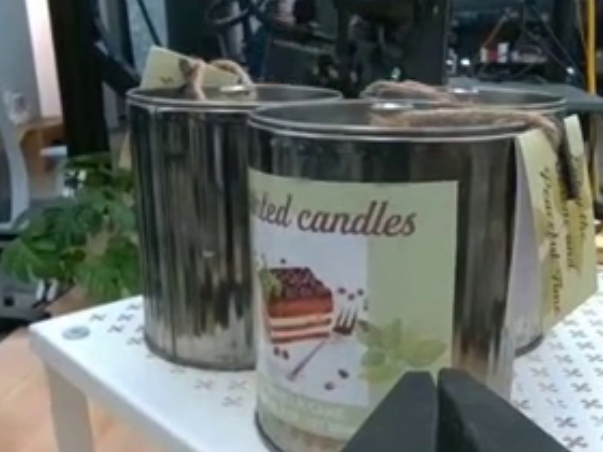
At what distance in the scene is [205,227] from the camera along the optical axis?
0.226 meters

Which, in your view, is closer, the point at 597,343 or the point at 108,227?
the point at 597,343

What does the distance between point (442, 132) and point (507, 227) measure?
30 millimetres

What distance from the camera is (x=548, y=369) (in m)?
0.234

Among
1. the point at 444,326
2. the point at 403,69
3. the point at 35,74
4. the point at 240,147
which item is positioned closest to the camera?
the point at 444,326

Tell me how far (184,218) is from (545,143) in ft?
0.379

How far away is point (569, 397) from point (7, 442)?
1.228 feet

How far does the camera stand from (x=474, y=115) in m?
0.157

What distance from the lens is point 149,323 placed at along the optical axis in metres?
0.256

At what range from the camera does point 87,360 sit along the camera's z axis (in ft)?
0.825

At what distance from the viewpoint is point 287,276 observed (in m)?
0.169

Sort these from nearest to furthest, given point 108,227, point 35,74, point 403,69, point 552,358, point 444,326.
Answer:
point 444,326, point 552,358, point 403,69, point 108,227, point 35,74

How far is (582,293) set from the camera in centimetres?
17.7

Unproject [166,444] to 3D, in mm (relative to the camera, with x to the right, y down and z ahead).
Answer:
(-39, 64, 205)

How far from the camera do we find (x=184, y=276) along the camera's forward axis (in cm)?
23.4

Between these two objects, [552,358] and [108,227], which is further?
[108,227]

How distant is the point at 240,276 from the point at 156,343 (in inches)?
1.90

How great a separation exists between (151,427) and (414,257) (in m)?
0.105

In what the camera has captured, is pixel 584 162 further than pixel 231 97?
No

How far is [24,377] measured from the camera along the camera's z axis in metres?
0.546

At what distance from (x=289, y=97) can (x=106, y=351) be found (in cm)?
11.4

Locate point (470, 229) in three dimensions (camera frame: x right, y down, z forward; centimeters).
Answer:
(3.9, 0.1, 15.6)

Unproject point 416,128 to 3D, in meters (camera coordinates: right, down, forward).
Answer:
(0.025, -0.021, 0.151)
